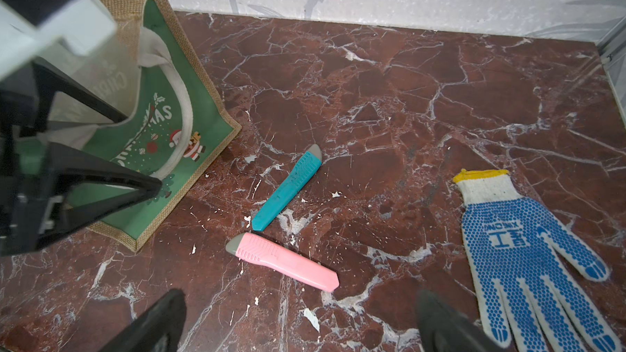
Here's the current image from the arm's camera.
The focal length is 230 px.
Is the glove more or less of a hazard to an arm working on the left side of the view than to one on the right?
less
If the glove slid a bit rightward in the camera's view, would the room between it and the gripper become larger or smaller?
larger
